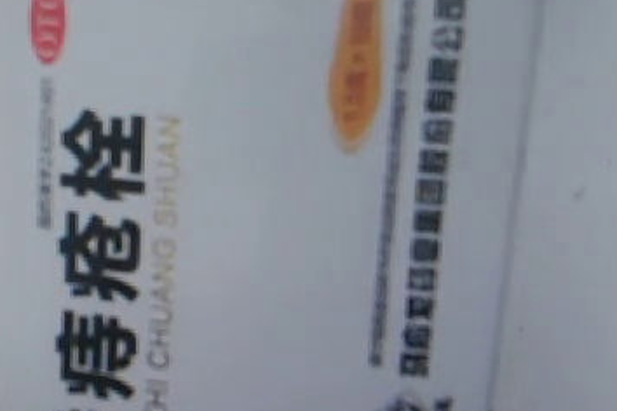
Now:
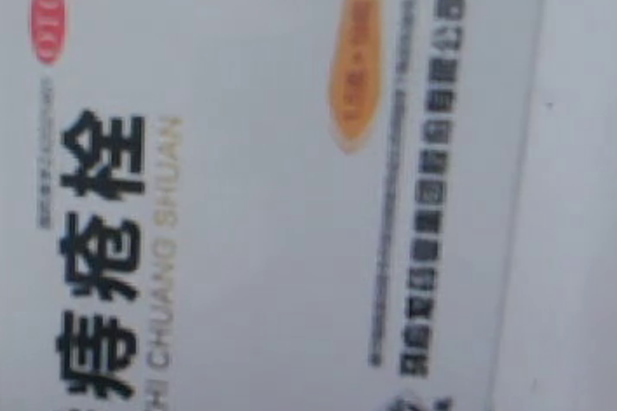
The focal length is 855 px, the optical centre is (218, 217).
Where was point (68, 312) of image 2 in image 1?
moved
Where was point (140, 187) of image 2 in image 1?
moved
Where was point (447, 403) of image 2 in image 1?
moved
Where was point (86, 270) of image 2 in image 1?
moved
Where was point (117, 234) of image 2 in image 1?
moved
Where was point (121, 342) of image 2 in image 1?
moved
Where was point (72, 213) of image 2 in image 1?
moved
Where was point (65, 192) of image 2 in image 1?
moved
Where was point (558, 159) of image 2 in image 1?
out of view
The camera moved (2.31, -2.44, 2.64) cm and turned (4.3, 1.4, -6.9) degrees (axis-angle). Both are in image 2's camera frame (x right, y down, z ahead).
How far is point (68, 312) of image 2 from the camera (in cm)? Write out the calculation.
In image 1: it moved, so can't triangulate
Depth by eye ≈ 9.8 cm
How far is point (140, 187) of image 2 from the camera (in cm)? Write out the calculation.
In image 1: it moved, so can't triangulate
Depth by eye ≈ 9.4 cm
